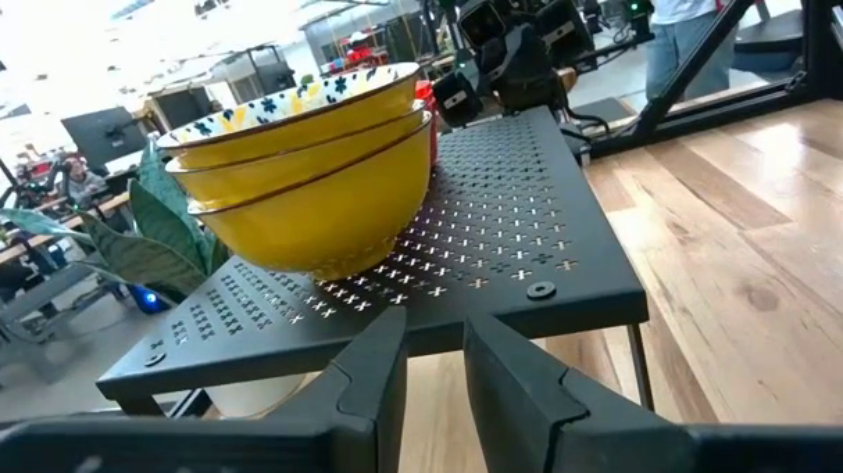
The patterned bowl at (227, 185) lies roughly 0.117 meters from the fingertips.
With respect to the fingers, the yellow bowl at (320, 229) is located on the left.
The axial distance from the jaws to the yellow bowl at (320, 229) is 0.089 meters.
